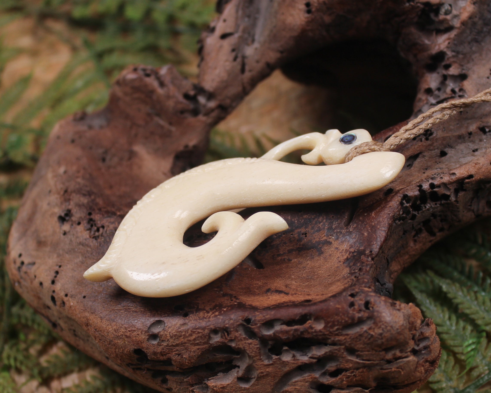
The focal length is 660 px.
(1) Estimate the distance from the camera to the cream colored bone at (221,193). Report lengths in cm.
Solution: About 12.8cm
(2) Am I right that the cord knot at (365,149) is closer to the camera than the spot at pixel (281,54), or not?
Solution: Yes
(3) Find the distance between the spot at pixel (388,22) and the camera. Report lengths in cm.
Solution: About 15.2cm
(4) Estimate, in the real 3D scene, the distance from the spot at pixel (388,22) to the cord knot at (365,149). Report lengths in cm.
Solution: About 4.2cm
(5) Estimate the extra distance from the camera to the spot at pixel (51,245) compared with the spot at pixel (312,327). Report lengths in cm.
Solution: About 2.8cm
